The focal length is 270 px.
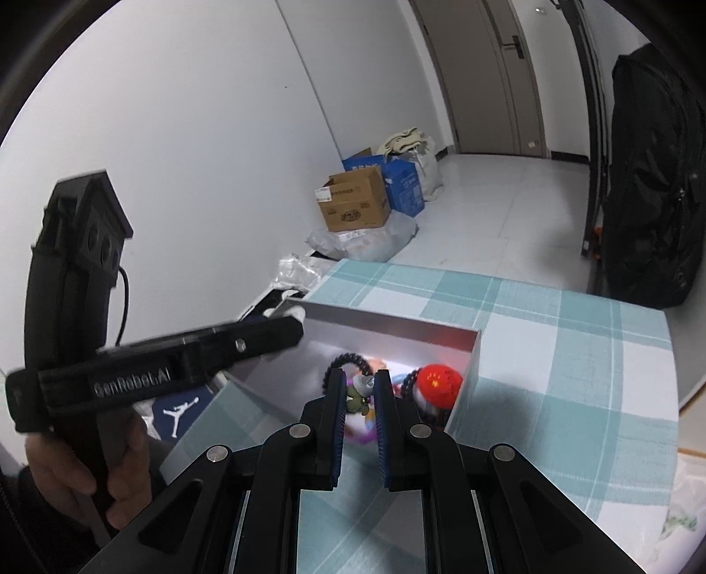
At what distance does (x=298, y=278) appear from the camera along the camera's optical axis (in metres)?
1.075

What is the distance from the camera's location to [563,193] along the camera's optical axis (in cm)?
116.5

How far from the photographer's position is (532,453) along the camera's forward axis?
142 mm

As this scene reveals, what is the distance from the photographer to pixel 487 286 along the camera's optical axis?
0.277m

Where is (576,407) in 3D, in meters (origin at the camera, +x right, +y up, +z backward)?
(0.165, -0.077, -0.149)

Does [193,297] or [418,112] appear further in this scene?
[418,112]

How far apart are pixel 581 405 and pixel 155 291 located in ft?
3.458

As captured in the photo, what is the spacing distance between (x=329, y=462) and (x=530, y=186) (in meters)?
1.811

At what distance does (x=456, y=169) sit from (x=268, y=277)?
5.260ft

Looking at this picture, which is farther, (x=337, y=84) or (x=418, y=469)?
(x=337, y=84)

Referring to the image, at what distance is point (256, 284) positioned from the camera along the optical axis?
3.481 ft

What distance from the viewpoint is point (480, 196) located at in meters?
1.361

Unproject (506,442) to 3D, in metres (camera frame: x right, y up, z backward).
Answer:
(0.104, -0.097, -0.156)

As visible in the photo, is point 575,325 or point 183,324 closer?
point 575,325

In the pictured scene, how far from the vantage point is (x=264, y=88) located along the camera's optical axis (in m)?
0.793

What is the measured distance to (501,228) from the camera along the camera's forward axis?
3.546ft

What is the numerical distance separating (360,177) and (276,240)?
1.427 ft

